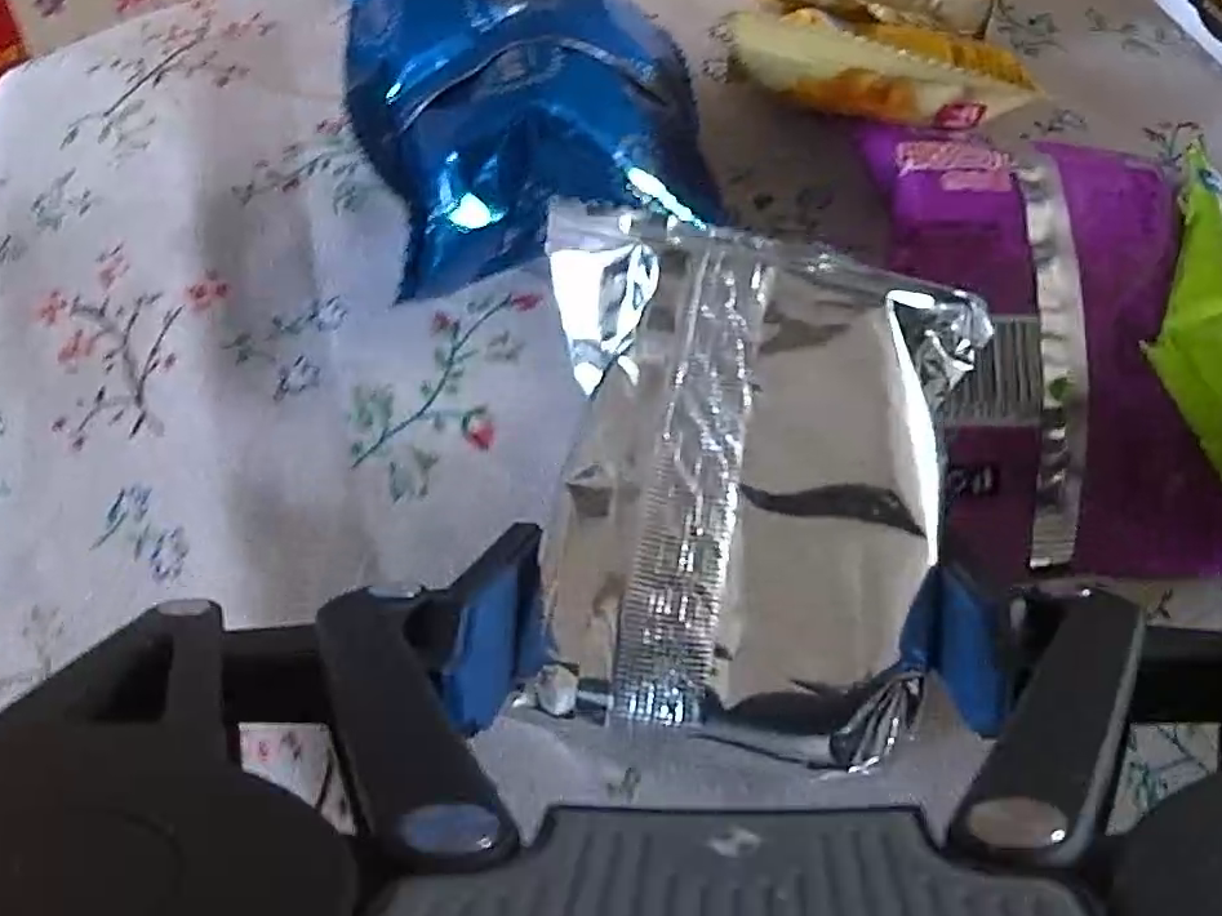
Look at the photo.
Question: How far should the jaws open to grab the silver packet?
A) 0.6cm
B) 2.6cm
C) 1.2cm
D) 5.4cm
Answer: D) 5.4cm

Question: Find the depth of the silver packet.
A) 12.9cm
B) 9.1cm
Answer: A) 12.9cm

